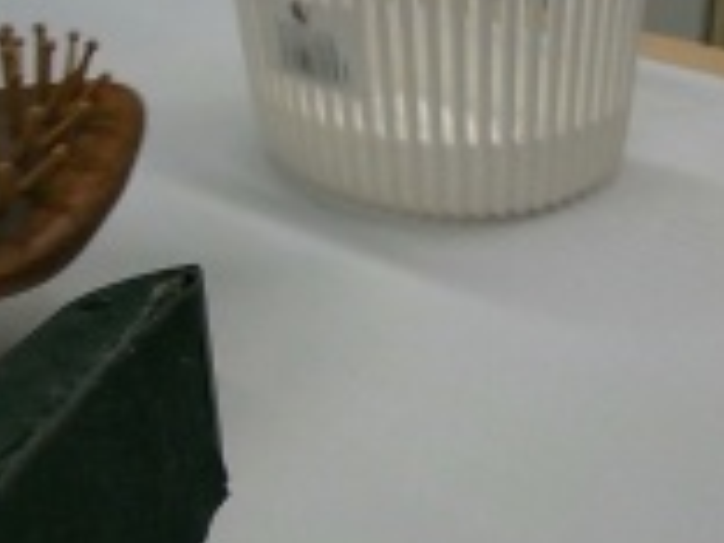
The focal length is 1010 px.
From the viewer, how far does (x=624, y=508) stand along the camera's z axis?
0.742ft

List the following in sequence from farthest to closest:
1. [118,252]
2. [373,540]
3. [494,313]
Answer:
1. [118,252]
2. [494,313]
3. [373,540]

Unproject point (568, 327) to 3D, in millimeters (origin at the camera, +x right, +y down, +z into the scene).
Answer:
(61, 16, 290)

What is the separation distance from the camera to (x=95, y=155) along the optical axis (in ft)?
0.81

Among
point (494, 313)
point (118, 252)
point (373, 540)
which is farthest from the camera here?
point (118, 252)

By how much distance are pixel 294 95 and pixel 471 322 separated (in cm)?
10.8

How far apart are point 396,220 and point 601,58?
8.9 cm

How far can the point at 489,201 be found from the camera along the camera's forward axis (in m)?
0.34

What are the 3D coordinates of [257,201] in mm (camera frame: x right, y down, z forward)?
(-35, -25, 367)

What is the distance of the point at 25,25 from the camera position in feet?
1.79

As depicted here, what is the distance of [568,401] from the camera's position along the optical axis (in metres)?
0.26

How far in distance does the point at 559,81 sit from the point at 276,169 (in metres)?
0.12

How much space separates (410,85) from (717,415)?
140 mm

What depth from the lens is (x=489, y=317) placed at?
0.30m

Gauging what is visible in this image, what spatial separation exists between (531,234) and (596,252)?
2.4cm

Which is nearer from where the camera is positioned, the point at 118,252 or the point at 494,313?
the point at 494,313

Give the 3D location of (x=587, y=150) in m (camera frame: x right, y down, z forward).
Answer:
(0.078, -0.042, 0.341)

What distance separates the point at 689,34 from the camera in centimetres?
150.8

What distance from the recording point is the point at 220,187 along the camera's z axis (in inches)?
14.89

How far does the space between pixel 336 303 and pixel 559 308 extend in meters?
0.07

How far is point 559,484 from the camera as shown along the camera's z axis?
0.23 m
